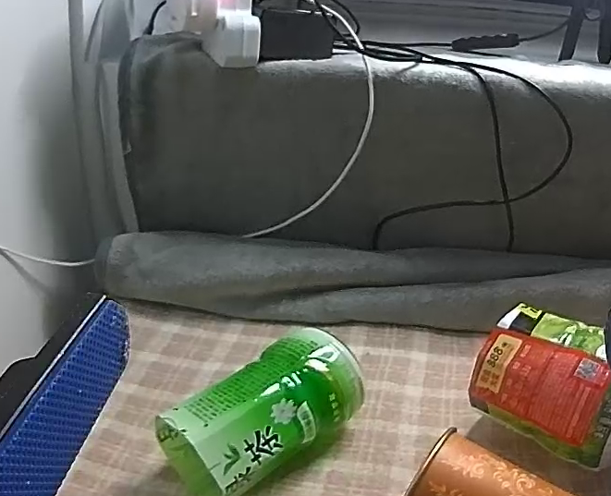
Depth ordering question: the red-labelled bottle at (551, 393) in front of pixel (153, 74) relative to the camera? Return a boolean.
True
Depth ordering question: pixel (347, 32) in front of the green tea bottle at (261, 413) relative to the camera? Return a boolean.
False
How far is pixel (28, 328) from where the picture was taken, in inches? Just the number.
18.3
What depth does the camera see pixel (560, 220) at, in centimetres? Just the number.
43.2
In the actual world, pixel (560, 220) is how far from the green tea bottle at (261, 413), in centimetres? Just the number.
28.7
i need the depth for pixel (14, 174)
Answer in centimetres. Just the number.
42.6
